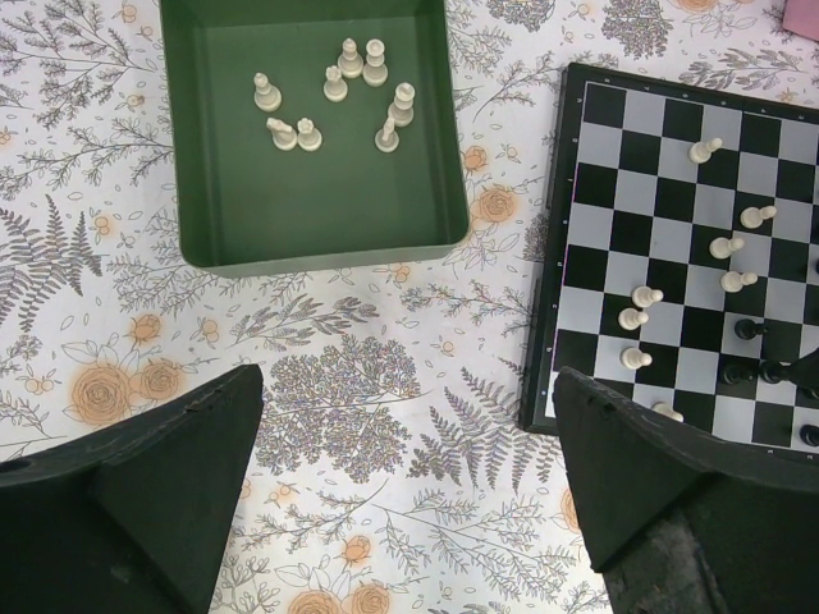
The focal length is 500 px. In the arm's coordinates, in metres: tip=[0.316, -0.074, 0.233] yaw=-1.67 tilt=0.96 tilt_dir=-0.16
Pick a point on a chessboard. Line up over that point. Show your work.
Chessboard: pixel (637, 214)
Where the gripper would land: (384, 364)
Offset right in the picture ≈ 0.189 m
Offset up in the picture ≈ 0.115 m
Picture right, in the arm's axes = (cos(yaw), sin(yaw)) = (cos(-1.67), sin(-1.67)) = (-0.099, -0.995)
Picture up, in the arm's axes = (-sin(yaw), cos(yaw)) = (0.995, -0.099)
Move = offset right × picture right + offset up × picture up = 0.189 × (-0.099, -0.995) + 0.115 × (0.995, -0.099) = (0.096, -0.199) m
Goal = tip + move = (0.316, -0.074) + (0.096, -0.199) = (0.412, -0.273) m
Length of the move = √(0.096² + (-0.199)²) = 0.221 m
Already lined up (within 0.02 m)? 0.221 ≥ 0.02, so no
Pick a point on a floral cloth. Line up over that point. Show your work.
Floral cloth: pixel (399, 495)
Where the gripper would land: (384, 364)
Offset right in the picture ≈ 0.012 m
Offset up in the picture ≈ -0.095 m
Picture right, in the arm's axes = (cos(yaw), sin(yaw)) = (cos(-1.67), sin(-1.67)) = (-0.099, -0.995)
Picture up, in the arm's axes = (-sin(yaw), cos(yaw)) = (0.995, -0.099)
Move = offset right × picture right + offset up × picture up = 0.012 × (-0.099, -0.995) + (-0.095) × (0.995, -0.099) = (-0.096, -0.003) m
Goal = tip + move = (0.316, -0.074) + (-0.096, -0.003) = (0.220, -0.077) m
Length of the move = √((-0.096)² + (-0.003)²) = 0.096 m
Already lined up (within 0.02 m)? 0.096 ≥ 0.02, so no
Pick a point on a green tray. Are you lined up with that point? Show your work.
Green tray: pixel (265, 210)
Where the gripper would land: (384, 364)
Offset right in the picture ≈ -0.090 m
Offset up in the picture ≈ 0.114 m
Picture right, in the arm's axes = (cos(yaw), sin(yaw)) = (cos(-1.67), sin(-1.67)) = (-0.099, -0.995)
Picture up, in the arm's axes = (-sin(yaw), cos(yaw)) = (0.995, -0.099)
Move = offset right × picture right + offset up × picture up = -0.090 × (-0.099, -0.995) + 0.114 × (0.995, -0.099) = (0.122, 0.078) m
Goal = tip + move = (0.316, -0.074) + (0.122, 0.078) = (0.438, 0.004) m
Length of the move = √(0.122² + 0.078²) = 0.145 m
Lined up (within 0.02 m)? 0.145 ≥ 0.02, so no
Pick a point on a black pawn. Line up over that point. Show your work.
Black pawn: pixel (746, 329)
Where the gripper would land: (384, 364)
Offset right in the picture ≈ 0.269 m
Offset up in the picture ≈ 0.029 m
Picture right, in the arm's axes = (cos(yaw), sin(yaw)) = (cos(-1.67), sin(-1.67)) = (-0.099, -0.995)
Picture up, in the arm's axes = (-sin(yaw), cos(yaw)) = (0.995, -0.099)
Move = offset right × picture right + offset up × picture up = 0.269 × (-0.099, -0.995) + 0.029 × (0.995, -0.099) = (0.002, -0.271) m
Goal = tip + move = (0.316, -0.074) + (0.002, -0.271) = (0.318, -0.345) m
Length of the move = √(0.002² + (-0.271)²) = 0.271 m
Already lined up (within 0.02 m)? 0.271 ≥ 0.02, so no
